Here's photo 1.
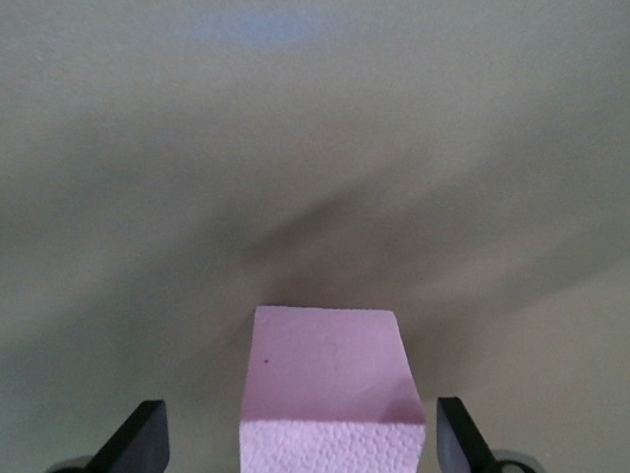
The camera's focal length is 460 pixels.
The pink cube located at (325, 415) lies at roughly 136 mm from the camera.
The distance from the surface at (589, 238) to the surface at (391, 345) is 93 mm.
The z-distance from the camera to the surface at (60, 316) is 195 mm.
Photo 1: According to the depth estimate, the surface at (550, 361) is 209 mm from the camera.
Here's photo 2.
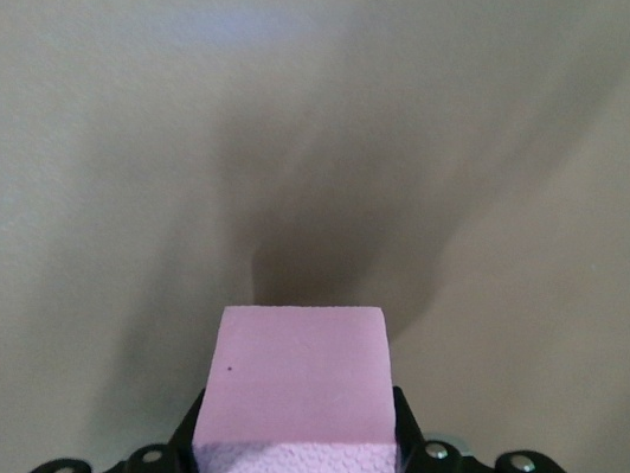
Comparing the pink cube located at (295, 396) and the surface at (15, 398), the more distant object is the surface at (15, 398).
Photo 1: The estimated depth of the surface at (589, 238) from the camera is 181 mm.
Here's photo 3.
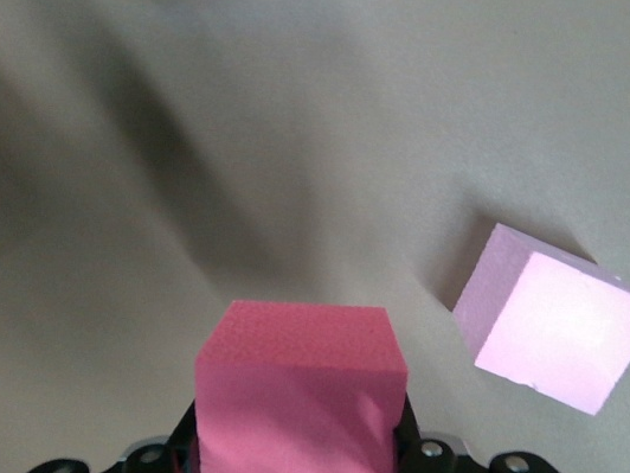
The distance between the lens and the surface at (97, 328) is 294 mm.
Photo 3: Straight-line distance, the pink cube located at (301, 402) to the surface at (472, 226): 163 mm.
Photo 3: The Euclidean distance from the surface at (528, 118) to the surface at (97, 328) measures 282 mm.
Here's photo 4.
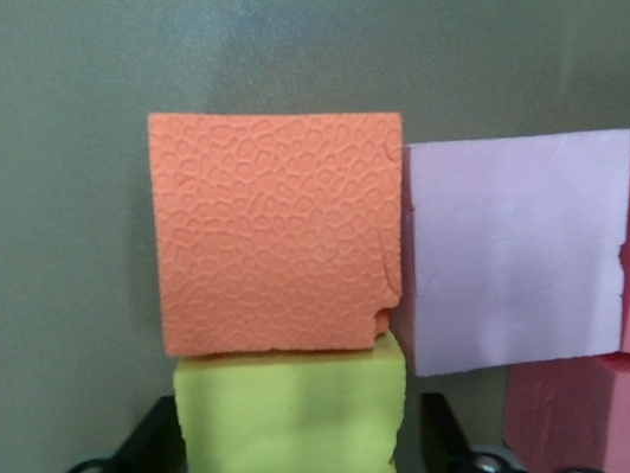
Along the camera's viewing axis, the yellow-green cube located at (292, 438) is 120 mm out.
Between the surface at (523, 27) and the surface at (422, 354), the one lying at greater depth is the surface at (523, 27).
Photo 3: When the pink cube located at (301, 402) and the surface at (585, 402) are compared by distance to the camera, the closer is the pink cube located at (301, 402).
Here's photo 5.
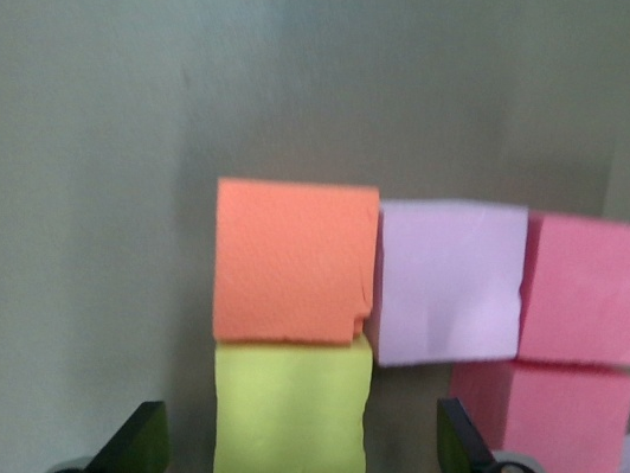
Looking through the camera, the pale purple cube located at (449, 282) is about 171 mm away.
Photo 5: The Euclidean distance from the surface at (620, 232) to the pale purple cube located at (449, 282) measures 72 mm.
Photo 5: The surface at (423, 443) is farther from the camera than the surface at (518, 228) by 81 mm.
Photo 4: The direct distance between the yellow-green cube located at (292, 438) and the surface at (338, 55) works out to 126 mm.
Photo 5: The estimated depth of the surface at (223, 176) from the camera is 222 mm.
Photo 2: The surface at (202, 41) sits 155 mm from the camera.
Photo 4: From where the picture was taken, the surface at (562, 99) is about 170 mm away.
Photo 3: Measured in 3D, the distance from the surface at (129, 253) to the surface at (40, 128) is 87 mm.
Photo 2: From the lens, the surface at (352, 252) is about 197 mm away.
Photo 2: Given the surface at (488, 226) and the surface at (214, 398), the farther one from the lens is the surface at (488, 226).
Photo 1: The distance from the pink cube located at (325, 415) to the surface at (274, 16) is 124 mm.
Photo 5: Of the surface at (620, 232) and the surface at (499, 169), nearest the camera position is the surface at (620, 232).
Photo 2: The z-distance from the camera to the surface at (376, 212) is 192 mm.
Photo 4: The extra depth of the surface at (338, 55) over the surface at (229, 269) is 53 mm.
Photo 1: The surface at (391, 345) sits 169 mm from the camera.
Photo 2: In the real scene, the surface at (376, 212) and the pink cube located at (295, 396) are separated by 88 mm, point to point.
